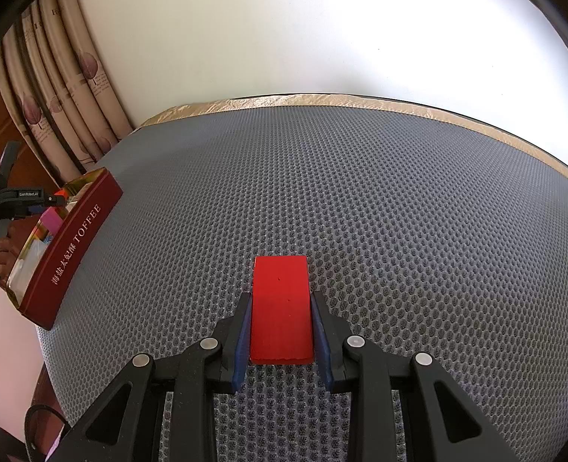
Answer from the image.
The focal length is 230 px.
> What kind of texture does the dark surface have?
It is covered in a fine, repeating pattern of small bumps or dimples.
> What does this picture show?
It shows a black gripper with its two fingers on either side of a red rectangular object above a dark textured surface, with a dark red box of items off to the left.
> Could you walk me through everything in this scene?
A red rectangular object is in the foreground between two black gripper fingers, over a wide, dark textured surface with a tan edge. On the left there is a dark red open box with some colorful items in it, and part of another dark gripper reaches in over it. Behind are a pale wall and a brownish curtain with darker markings.
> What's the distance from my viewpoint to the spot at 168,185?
258 mm
